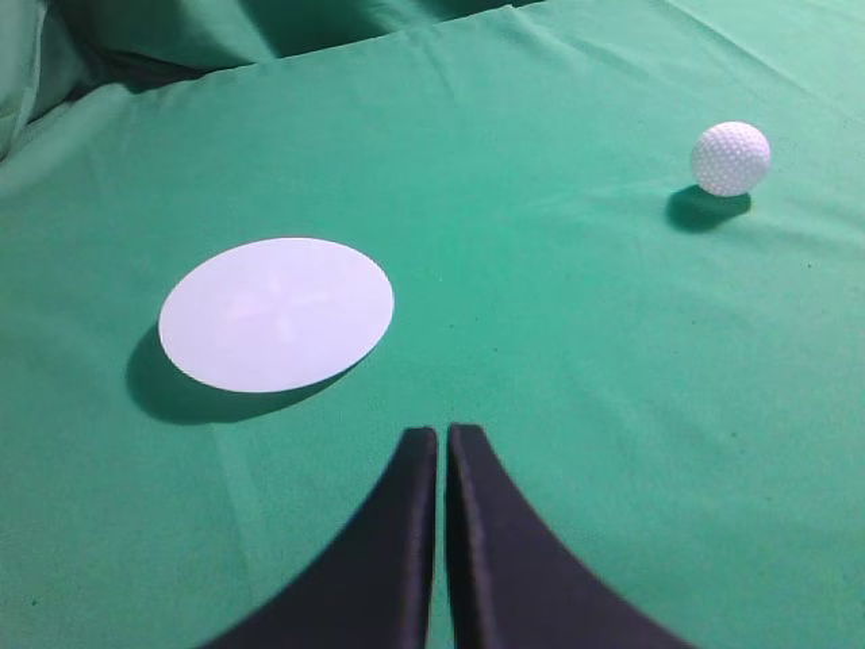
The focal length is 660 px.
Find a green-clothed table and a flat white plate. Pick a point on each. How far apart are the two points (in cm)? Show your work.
Green-clothed table: pixel (541, 311), depth ≈ 32.5 cm
Flat white plate: pixel (277, 315), depth ≈ 34.2 cm
Gap in the image plane ≈ 13.3 cm
Depth gap = 34.2 - 32.5 = 1.7 cm
Distance = sqrt(gap in the image plane^2 + depth gap^2) = sqrt(13.3^2 + 1.7^2) = 13.4 cm
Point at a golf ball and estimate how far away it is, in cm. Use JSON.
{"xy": [730, 158], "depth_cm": 34.9}
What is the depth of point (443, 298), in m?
0.34
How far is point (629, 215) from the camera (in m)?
0.37
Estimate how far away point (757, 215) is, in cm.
35.6
